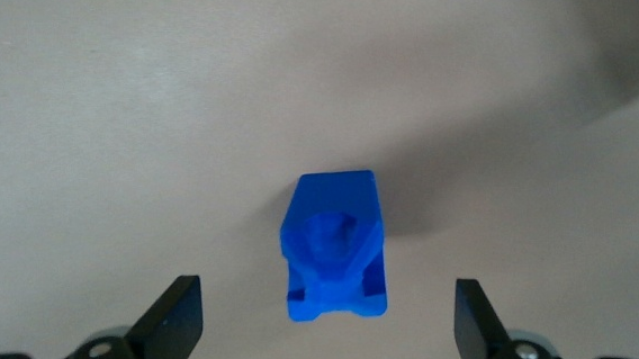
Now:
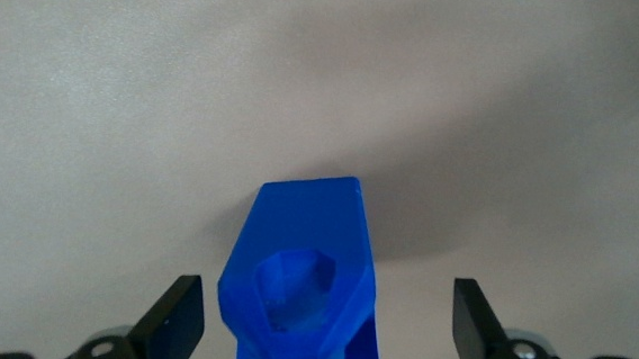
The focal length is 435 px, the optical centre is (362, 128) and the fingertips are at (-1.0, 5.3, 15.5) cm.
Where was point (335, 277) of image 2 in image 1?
[356, 227]
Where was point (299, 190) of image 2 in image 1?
[329, 178]
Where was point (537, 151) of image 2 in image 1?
[510, 151]
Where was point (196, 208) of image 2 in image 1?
[250, 193]
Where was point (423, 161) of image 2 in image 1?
[422, 158]
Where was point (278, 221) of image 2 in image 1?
[315, 197]
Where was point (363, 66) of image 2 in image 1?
[376, 87]
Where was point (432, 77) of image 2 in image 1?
[428, 94]
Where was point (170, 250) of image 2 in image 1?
[230, 226]
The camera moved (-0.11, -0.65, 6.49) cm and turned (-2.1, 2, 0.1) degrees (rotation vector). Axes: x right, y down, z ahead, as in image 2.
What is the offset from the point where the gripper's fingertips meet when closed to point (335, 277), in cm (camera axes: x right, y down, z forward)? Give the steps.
In image 1: (356, 227)
Lens distortion: small
Corrected for the turn = (356, 227) rotated by (2.1, -2, -0.1) degrees = (341, 210)
Parallax in y = 210 - 277 = -67 px
Pixels from centre = 210 - 128 = 82 px
Depth = (focal length · move down - pixels from centre · move ahead) / parallax = (435 · (-0.65) - 82 · 6.49) / (-67) = (-282.75 - 532.18) / (-67) = -814.93 / (-67) = 12.2 cm
Right of the camera = (x - centre x) · depth / focal length = (335 - 362) · 12.2 / 435 = -0.8 cm
Down from the camera = (y - centre y) · depth / focal length = (277 - 128) · 12.2 / 435 = 4.2 cm
Offset = (right, down, depth) - fingertips = (-0.8, 4.2, 12.2) - (-1.0, 5.3, 15.5) = (0.2, -1.1, -3.3) cm
Between the fingers? maybe
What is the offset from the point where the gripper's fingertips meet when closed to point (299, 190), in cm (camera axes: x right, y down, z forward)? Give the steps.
In image 1: (329, 178)
Lens distortion: small
Corrected for the turn = (329, 178) rotated by (2.1, -2, -0.1) degrees = (314, 162)
Parallax in y = 162 - 190 = -28 px
Pixels from centre = 162 - 128 = 34 px
Depth = (focal length · move down - pixels from centre · move ahead) / parallax = (435 · (-0.65) - 34 · 6.49) / (-28) = (-282.75 - 220.66) / (-28) = -503.41 / (-28) = 18.0 cm
Right of the camera = (x - centre x) · depth / focal length = (299 - 362) · 18.0 / 435 = -2.6 cm
Down from the camera = (y - centre y) · depth / focal length = (190 - 128) · 18.0 / 435 = 2.6 cm
Offset = (right, down, depth) - fingertips = (-2.6, 2.6, 18.0) - (-1.0, 5.3, 15.5) = (-1.6, -2.7, 2.5) cm
Between the fingers? no
